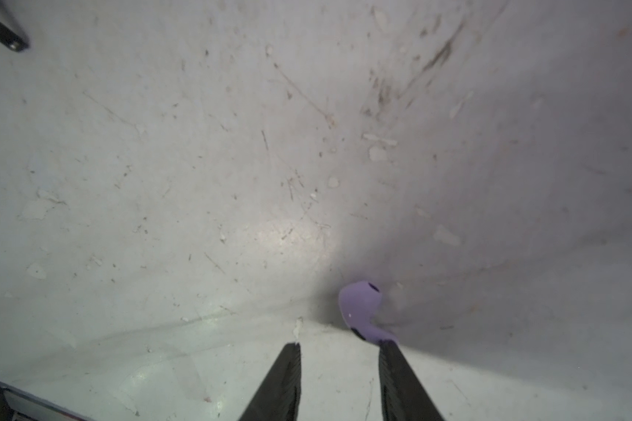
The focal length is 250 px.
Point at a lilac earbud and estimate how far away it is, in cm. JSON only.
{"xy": [359, 296], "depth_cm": 10.0}
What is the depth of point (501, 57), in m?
0.068
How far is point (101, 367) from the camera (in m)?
0.165
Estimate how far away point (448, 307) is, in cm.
9.4
